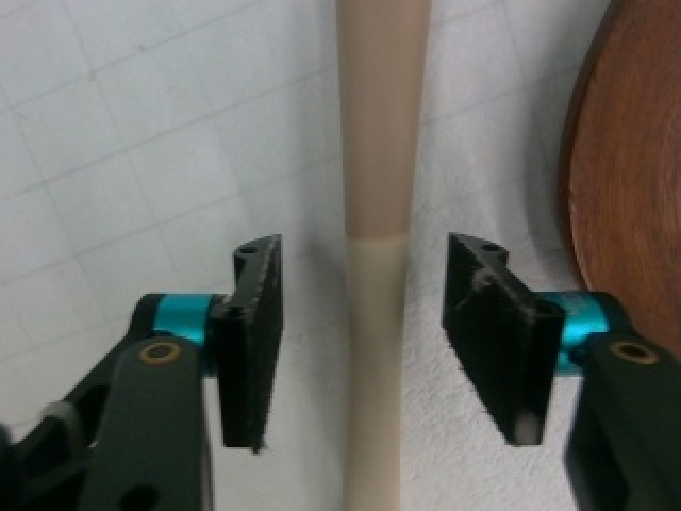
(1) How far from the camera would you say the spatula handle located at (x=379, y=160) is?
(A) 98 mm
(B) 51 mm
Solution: A
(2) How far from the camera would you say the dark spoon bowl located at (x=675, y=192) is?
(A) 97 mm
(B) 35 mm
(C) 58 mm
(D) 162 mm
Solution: A
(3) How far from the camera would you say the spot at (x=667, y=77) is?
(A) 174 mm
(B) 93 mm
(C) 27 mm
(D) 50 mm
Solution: B
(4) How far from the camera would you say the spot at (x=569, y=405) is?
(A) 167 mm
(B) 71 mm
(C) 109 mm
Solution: C
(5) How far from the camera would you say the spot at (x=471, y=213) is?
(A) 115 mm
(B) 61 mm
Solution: A
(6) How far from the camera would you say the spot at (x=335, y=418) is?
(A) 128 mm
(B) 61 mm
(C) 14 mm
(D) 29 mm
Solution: A
